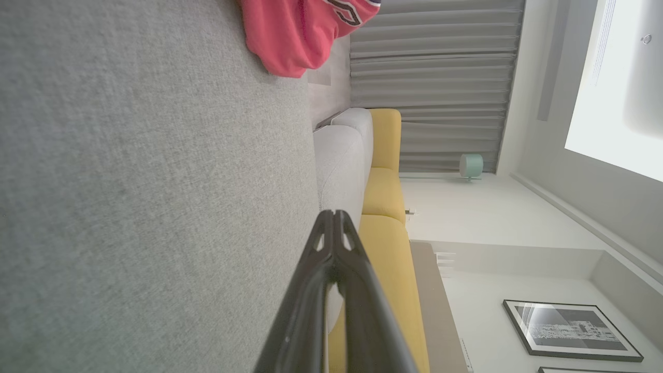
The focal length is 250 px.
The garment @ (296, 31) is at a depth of 0.19 meters.
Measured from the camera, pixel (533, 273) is 1.96 meters away.
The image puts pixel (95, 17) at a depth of 0.09 meters.
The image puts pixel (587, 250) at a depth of 1.82 meters.
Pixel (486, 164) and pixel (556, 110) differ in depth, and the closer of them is pixel (556, 110).
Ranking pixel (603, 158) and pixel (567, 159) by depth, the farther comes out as pixel (567, 159).
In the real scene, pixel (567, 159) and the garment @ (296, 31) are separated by 3.44 meters, point to point.
